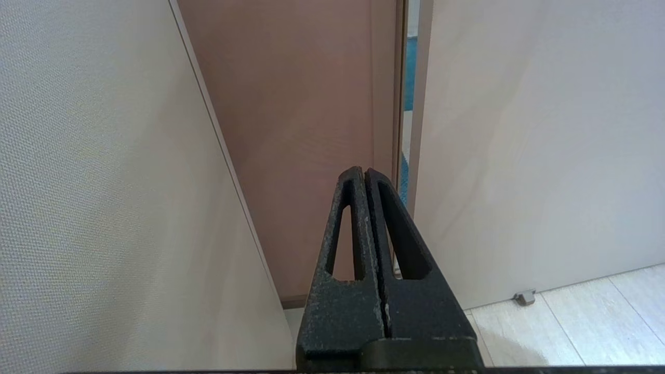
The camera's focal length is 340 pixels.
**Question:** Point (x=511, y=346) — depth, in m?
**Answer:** 0.796 m

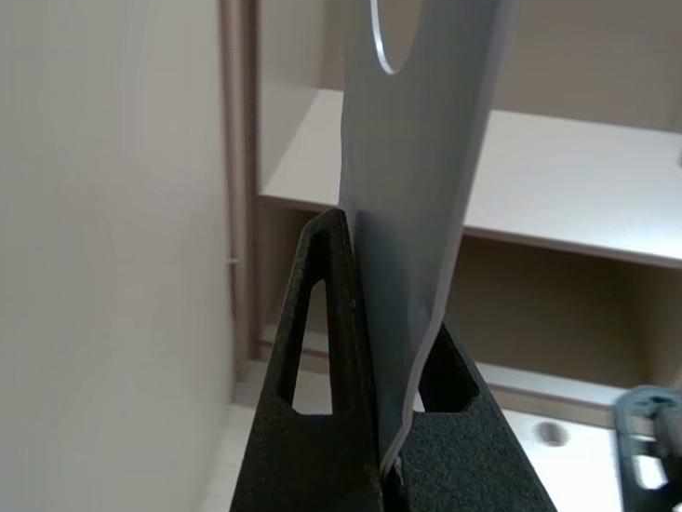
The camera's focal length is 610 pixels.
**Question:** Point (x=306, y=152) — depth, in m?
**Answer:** 1.116 m

